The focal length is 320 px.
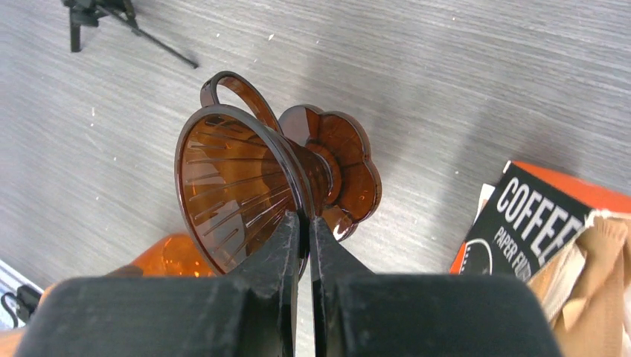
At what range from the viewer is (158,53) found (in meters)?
0.364

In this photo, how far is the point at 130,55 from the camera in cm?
37.8

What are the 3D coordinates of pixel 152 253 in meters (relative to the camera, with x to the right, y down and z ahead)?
(-0.182, 0.081, 0.365)

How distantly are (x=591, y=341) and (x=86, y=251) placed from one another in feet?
1.887

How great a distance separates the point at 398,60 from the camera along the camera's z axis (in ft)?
0.912

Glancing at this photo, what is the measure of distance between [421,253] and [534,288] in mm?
149

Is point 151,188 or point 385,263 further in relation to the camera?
point 151,188

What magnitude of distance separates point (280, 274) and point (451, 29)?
0.858 feet

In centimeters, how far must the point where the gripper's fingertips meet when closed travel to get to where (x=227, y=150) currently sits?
8.2

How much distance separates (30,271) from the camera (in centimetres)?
54.5

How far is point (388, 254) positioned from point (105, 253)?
407mm

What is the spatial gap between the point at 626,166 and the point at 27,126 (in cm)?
69.8

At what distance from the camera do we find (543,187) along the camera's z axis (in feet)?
0.638

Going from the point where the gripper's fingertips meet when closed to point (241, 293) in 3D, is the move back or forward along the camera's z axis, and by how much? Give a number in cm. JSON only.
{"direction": "back", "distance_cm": 11.5}

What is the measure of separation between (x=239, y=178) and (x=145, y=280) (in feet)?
0.591

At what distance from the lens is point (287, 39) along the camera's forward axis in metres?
0.308

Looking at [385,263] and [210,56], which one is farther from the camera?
[210,56]

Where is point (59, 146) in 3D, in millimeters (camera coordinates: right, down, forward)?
(-361, -51, 455)

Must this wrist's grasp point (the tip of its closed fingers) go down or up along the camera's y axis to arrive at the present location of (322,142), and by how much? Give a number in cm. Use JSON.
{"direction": "up", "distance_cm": 4.4}

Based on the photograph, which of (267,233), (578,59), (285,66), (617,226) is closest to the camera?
(617,226)

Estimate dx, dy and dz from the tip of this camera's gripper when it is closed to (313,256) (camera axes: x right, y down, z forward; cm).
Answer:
(0.4, 0.4, -5.2)

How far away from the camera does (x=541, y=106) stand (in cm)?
24.8

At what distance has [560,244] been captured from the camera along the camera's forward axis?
0.506ft

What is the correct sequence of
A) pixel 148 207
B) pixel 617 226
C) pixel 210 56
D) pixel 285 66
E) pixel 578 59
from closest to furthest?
pixel 617 226, pixel 578 59, pixel 285 66, pixel 210 56, pixel 148 207

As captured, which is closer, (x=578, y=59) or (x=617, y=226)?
(x=617, y=226)

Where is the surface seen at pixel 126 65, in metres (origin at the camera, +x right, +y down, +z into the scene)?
(-0.223, -0.141, 0.383)

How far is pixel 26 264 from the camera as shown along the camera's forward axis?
21.40 inches
